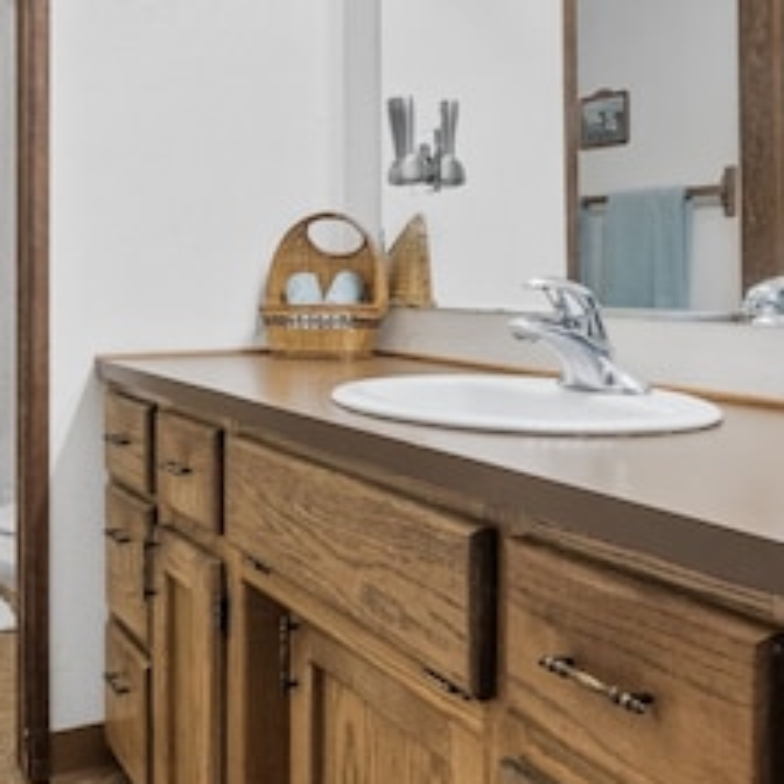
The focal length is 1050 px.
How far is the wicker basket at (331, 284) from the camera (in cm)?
211.7
